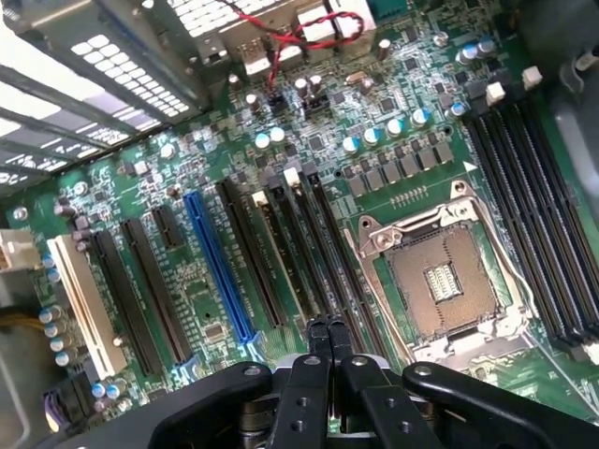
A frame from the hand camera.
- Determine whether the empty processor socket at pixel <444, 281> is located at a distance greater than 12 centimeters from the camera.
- yes
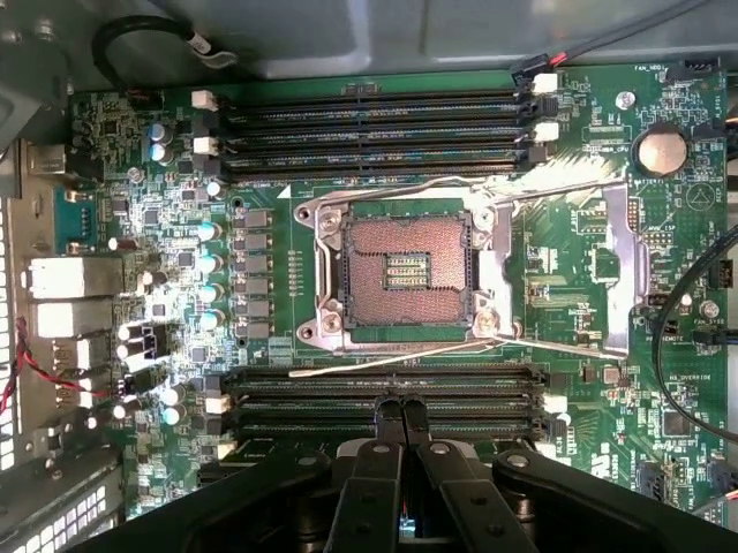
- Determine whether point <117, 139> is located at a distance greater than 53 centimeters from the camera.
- no
